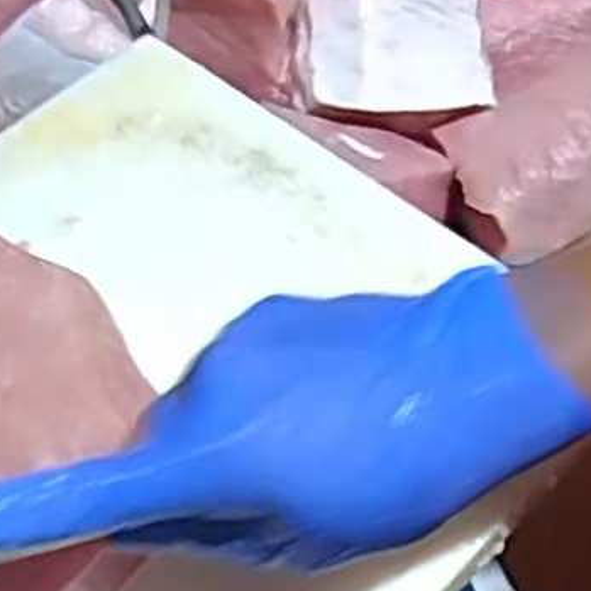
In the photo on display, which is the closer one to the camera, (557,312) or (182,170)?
(557,312)

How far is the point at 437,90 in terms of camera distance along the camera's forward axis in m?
0.719

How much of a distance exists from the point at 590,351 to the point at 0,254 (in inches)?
9.05

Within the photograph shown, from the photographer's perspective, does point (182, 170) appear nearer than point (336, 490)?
No

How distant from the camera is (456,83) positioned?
72.5cm

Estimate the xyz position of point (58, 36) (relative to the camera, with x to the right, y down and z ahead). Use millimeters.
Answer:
(-136, -149, 682)

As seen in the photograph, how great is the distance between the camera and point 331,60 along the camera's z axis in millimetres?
706

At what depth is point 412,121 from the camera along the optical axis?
0.716m

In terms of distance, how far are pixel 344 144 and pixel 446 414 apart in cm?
36.8

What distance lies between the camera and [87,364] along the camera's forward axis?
1.405 ft

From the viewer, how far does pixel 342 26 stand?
2.333 feet

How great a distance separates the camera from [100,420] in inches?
16.05

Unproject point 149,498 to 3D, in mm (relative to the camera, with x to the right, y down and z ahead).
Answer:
(-40, 57, 325)

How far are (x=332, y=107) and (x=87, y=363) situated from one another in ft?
1.049

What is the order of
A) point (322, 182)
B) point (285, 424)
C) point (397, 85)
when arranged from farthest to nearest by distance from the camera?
point (397, 85) > point (322, 182) > point (285, 424)

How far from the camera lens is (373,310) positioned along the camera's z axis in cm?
36.4

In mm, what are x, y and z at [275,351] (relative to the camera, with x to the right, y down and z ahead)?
(-6, 16, 337)

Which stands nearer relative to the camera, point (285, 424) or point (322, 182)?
point (285, 424)

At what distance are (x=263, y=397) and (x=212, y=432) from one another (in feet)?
0.057

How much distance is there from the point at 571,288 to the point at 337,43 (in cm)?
39.6

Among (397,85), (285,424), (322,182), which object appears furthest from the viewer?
(397,85)

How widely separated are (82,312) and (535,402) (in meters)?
0.191

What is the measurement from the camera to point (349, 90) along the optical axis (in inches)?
27.39
